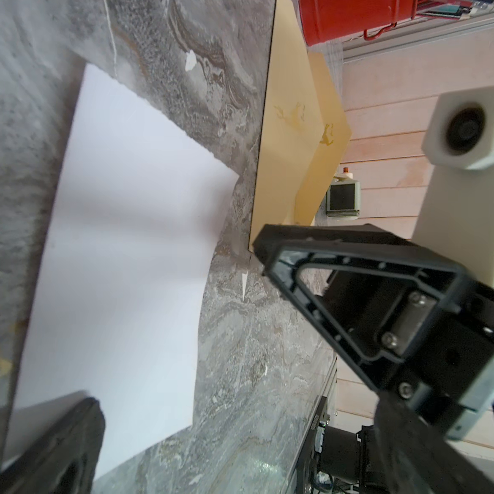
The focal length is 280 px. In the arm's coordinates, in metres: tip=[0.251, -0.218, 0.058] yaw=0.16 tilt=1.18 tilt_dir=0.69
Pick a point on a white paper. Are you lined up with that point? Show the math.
White paper: pixel (124, 272)
Where the gripper would land, going straight down: (139, 381)
Offset right in the image ≈ -0.008 m
Offset up in the image ≈ 0.042 m
Image right, in the arm's axes = (cos(yaw), sin(yaw)) = (cos(0.16), sin(0.16)) = (0.987, 0.159)
Image up, in the arm's axes = (-sin(yaw), cos(yaw)) = (-0.159, 0.987)
Move = offset right · image right + offset up · image up = -0.008 · (0.987, 0.159) + 0.042 · (-0.159, 0.987) = (-0.015, 0.040) m
New position = tip + move = (0.251, -0.218) + (-0.015, 0.040) = (0.236, -0.178) m
Distance to move = √((-0.015)² + 0.040²) = 0.043 m
Lined up (within 0.02 m)? 0.043 ≥ 0.02, so no
